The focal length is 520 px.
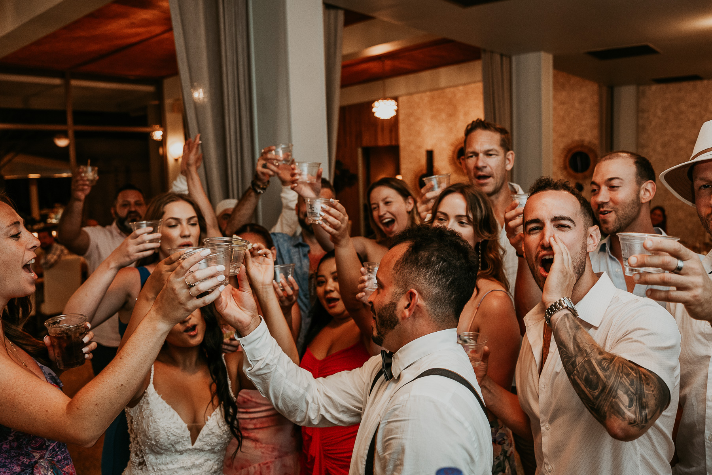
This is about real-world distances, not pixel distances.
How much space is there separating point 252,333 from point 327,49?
338cm

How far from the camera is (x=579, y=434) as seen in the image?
1482 mm

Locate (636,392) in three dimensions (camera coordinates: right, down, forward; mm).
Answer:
(688, 381, 1268)

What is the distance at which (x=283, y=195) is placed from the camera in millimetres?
3666

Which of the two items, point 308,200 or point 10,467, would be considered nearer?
point 10,467

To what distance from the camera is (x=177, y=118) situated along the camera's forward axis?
912cm

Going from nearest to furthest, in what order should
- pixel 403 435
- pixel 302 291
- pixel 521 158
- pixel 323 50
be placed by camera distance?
pixel 403 435
pixel 302 291
pixel 323 50
pixel 521 158

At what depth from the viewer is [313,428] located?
2.16 meters

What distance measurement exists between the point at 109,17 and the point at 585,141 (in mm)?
7495

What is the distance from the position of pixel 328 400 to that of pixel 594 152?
28.8 ft

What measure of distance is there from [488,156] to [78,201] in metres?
2.71

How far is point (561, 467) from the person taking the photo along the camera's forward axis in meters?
1.52

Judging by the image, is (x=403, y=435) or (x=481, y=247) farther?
(x=481, y=247)

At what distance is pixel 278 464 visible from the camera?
2076mm

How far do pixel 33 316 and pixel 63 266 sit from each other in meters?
1.02

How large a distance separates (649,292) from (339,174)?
914cm

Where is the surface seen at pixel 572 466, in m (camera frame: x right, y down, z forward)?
(0.62, 0.66, 1.49)

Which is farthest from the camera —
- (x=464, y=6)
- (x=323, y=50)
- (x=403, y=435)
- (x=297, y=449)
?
(x=464, y=6)

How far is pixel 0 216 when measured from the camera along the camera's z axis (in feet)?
4.90

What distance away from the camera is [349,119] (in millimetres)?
10570

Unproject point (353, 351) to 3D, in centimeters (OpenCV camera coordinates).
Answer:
(-1, 49, 225)

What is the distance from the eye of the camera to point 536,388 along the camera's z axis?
5.43 ft

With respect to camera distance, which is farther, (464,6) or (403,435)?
(464,6)
